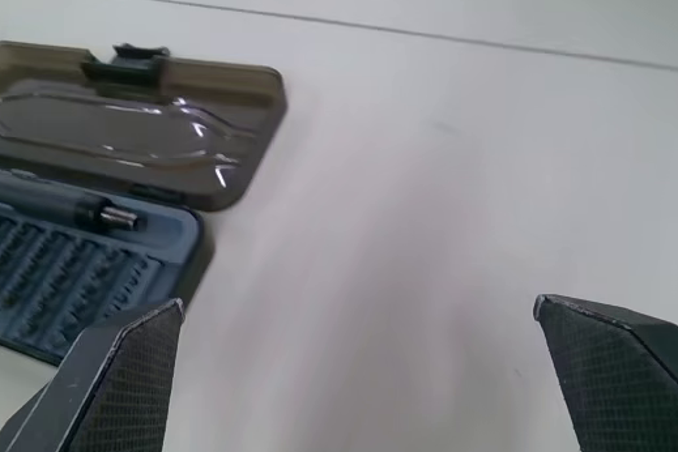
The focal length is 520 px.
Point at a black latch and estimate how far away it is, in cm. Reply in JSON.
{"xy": [135, 67], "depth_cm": 28.5}
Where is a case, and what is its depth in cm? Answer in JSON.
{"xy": [51, 110], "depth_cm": 29.8}
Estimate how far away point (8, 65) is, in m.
0.322
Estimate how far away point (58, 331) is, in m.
0.208
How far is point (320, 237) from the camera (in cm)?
22.8
